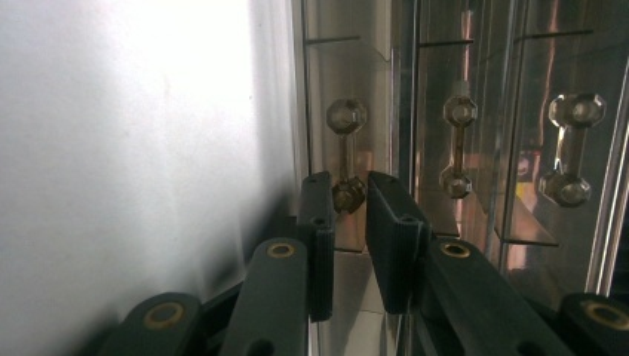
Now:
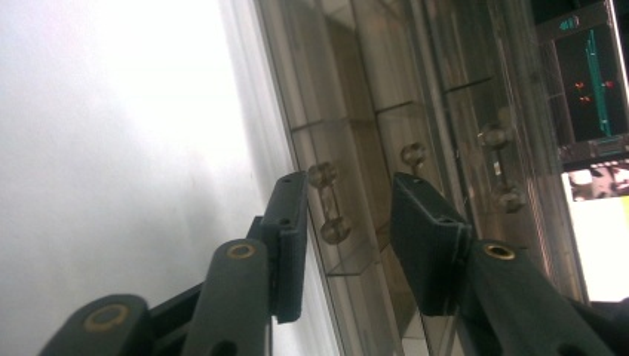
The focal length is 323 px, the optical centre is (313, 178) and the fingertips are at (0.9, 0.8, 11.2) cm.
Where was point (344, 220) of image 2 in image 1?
[361, 183]
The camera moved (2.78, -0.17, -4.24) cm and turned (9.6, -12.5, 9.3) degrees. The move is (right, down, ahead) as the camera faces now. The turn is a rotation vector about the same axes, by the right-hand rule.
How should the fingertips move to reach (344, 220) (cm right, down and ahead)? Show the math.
Same point in image 1: (361, 183)
Lens distortion: small
Corrected for the turn = (361, 183) rotated by (-9.6, 12.5, -9.3) degrees = (443, 225)
Shift in x = 443 − 344 = 99 px
Pixels from centre = 443 − 313 = 130 px
Depth = (focal length × move right − pixels from centre × move ahead) ÷ shift = (323 × 2.78 − 130 × (-4.24)) ÷ 99 = (897.94 − (-551.2)) ÷ 99 = 1449.14 ÷ 99 = 14.6 cm
Right of the camera = (x − centre x) × depth ÷ focal length = (344 − 313) × 14.6 ÷ 323 = 1.4 cm
Down from the camera = (y − centre y) × depth ÷ focal length = (220 − 178) × 14.6 ÷ 323 = 1.9 cm
From the fingertips = (right, down, depth) − fingertips = (1.4, 1.9, 14.6) − (0.9, 0.8, 11.2) = (0.5, 1.1, 3.4) cm
Would the fingertips close on that exact spot? no
